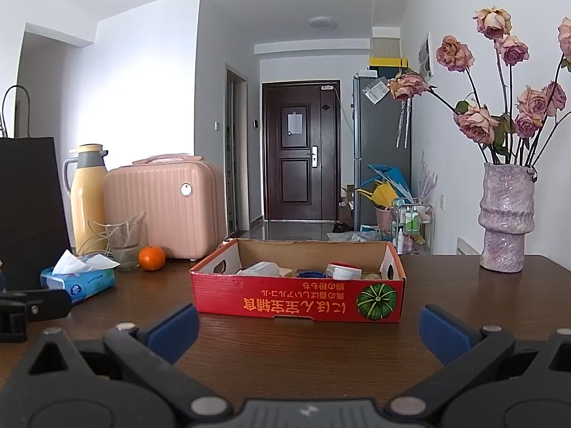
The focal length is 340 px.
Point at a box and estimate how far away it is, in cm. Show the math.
Position in the image: (218, 291)
Opposite edges: (190, 278), (405, 282)
Span in the image = √((405 − 190)² + (282 − 278)²) = 215 px
True span ≈ 32.4 cm
Depth = focal length × true span ÷ span in the image = 340 × 32.4 ÷ 215 = 51.2 cm
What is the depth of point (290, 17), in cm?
349.6
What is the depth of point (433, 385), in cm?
6.2
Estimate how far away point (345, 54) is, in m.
4.557
